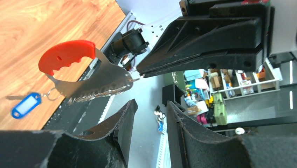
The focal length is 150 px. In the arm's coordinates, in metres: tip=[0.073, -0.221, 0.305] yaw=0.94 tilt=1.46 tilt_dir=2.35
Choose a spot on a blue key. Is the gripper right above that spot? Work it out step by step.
Blue key: pixel (24, 105)
Where the gripper would land: (28, 132)
Error right in the picture: about -0.025 m
Error up in the picture: about 0.050 m
Picture right, in the arm's axes = (cos(yaw), sin(yaw)) = (cos(0.94), sin(0.94)) = (0.590, 0.808)
Picture up, in the arm's axes = (-sin(yaw), cos(yaw)) = (-0.808, 0.590)
Move = error right * picture right + error up * picture up = -0.025 * (0.590, 0.808) + 0.050 * (-0.808, 0.590) = (-0.055, 0.009) m
Target = tip + move = (0.073, -0.221) + (-0.055, 0.009) = (0.018, -0.212) m
Distance to move = sqrt((-0.055)^2 + 0.009^2) = 0.056 m
Lined up (within 0.02 m)? 0.056 >= 0.02, so no
